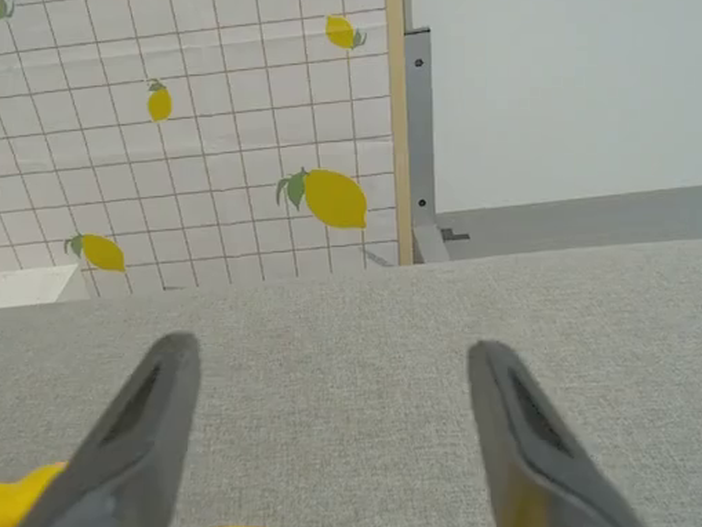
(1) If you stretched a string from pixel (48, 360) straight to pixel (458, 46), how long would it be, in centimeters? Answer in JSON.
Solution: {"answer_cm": 77.6}
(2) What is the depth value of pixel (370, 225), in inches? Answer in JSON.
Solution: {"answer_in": 35.7}
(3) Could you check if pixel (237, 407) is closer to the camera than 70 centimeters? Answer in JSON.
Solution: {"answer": true}
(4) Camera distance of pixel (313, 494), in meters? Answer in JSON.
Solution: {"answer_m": 0.255}
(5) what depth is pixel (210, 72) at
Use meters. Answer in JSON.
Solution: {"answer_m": 0.803}
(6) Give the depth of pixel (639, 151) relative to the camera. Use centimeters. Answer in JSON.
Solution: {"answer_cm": 105.8}
